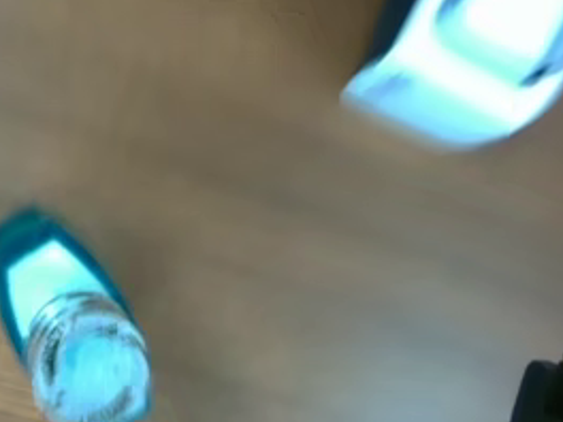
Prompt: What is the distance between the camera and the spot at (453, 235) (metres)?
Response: 0.429 m

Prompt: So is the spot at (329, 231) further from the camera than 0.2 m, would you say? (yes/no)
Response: Yes

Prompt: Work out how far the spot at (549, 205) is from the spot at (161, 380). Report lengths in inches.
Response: 10.2 in

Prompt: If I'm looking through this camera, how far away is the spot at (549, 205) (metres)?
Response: 0.454 m

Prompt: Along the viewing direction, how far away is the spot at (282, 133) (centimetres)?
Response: 38.6 cm

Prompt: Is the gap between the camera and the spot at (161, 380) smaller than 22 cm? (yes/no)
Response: No

